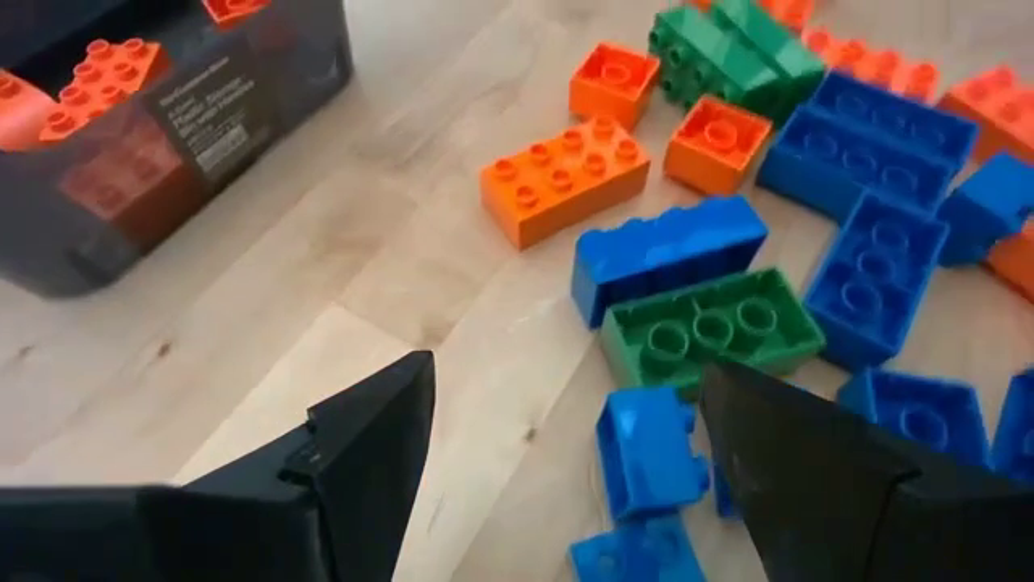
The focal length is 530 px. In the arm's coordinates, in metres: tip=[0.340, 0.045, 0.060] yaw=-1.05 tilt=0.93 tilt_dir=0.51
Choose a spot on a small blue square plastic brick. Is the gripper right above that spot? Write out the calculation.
Small blue square plastic brick: at (921, 406)
Spot straight below the gripper: (549, 476)
Error right in the image ≈ 0.112 m
Error up in the image ≈ 0.015 m
Image right, in the arm's axes = (cos(yaw), sin(yaw)) = (cos(-1.05), sin(-1.05)) = (0.498, -0.867)
Image up, in the arm's axes = (-sin(yaw), cos(yaw)) = (0.867, 0.498)
Move = error right × image right + error up × image up = 0.112 × (0.498, -0.867) + 0.015 × (0.867, 0.498) = (0.069, -0.090) m
New position = tip + move = (0.340, 0.045) + (0.069, -0.090) = (0.409, -0.045) m
Distance to move = √(0.069² + (-0.090)²) = 0.113 m
Lined up (within 0.02 m)? 0.113 ≥ 0.02, so no
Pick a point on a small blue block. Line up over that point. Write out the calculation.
Small blue block: at (655, 476)
Spot straight below the gripper: (549, 476)
Error right in the image ≈ 0.027 m
Error up in the image ≈ -0.007 m
Image right, in the arm's axes = (cos(yaw), sin(yaw)) = (cos(-1.05), sin(-1.05)) = (0.498, -0.867)
Image up, in the arm's axes = (-sin(yaw), cos(yaw)) = (0.867, 0.498)
Move = error right × image right + error up × image up = 0.027 × (0.498, -0.867) + (-0.007) × (0.867, 0.498) = (0.007, -0.027) m
New position = tip + move = (0.340, 0.045) + (0.007, -0.027) = (0.347, 0.018) m
Distance to move = √(0.007² + (-0.027)²) = 0.028 m
Lined up before moving (within 0.02 m)? 0.028 ≥ 0.02, so no
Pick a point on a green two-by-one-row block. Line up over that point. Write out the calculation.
Green two-by-one-row block: at (734, 317)
Spot straight below the gripper: (549, 476)
Error right in the image ≈ 0.063 m
Error up in the image ≈ 0.048 m
Image right, in the arm's axes = (cos(yaw), sin(yaw)) = (cos(-1.05), sin(-1.05)) = (0.498, -0.867)
Image up, in the arm's axes = (-sin(yaw), cos(yaw)) = (0.867, 0.498)
Move = error right × image right + error up × image up = 0.063 × (0.498, -0.867) + 0.048 × (0.867, 0.498) = (0.073, -0.031) m
New position = tip + move = (0.340, 0.045) + (0.073, -0.031) = (0.413, 0.014) m
Distance to move = √(0.073² + (-0.031)²) = 0.079 m
Lined up before moving (within 0.02 m)? 0.079 ≥ 0.02, so no
